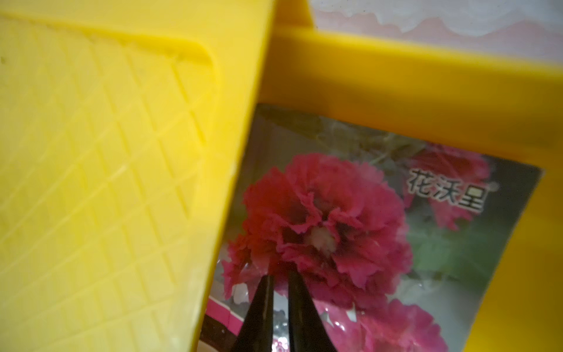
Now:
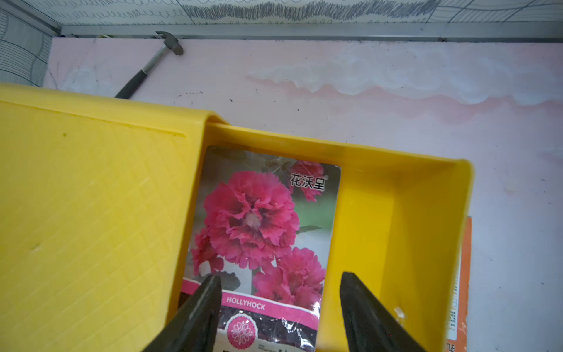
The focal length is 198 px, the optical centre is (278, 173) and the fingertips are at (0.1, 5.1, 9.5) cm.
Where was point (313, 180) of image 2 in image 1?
[459, 189]
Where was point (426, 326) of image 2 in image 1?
out of view
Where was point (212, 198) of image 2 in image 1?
[257, 191]
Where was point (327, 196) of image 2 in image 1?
[487, 225]
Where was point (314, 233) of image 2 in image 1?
[441, 287]
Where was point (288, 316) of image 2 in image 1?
out of view
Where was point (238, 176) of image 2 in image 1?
[305, 161]
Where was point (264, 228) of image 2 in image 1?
[342, 256]
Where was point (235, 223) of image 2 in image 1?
[292, 239]
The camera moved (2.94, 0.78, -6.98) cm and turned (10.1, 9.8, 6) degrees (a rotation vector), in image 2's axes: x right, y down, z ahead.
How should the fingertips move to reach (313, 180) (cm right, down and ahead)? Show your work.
Same point in image 1: (459, 189)
Lens distortion: small
Corrected for the turn = (459, 189) rotated by (-10.1, -9.8, -6) degrees = (410, 205)
Parallax in x = 410 - 313 = 97 px
Pixels from centre = 410 - 278 = 132 px
Depth = (focal length * move right - pixels from centre * move ahead) / parallax = (198 * 2.94 - 132 * (-6.98)) / 97 = (582.12 - (-921.36)) / 97 = 1503.48 / 97 = 15.5 cm
Right of the camera = (x - centre x) * depth / focal length = (313 - 278) * 15.5 / 198 = 2.7 cm
Down from the camera = (y - centre y) * depth / focal length = (180 - 173) * 15.5 / 198 = 0.5 cm
From the fingertips = (right, down, depth) - fingertips = (2.7, 0.5, 15.5) - (0.1, 5.1, 9.5) = (2.6, -4.6, 6.0) cm
Is that point where the fingertips would close? no
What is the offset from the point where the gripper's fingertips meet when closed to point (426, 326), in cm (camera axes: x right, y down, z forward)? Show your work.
Same point in image 1: out of view, so can't triangulate
Estimated depth: about 9.3 cm
Right of the camera: about 7.0 cm
Down from the camera: about 6.7 cm
From the fingertips = (right, down, depth) - fingertips = (7.0, 6.7, 9.3) - (0.1, 5.1, 9.5) = (6.9, 1.6, -0.2) cm
Is that point where the fingertips would close? no
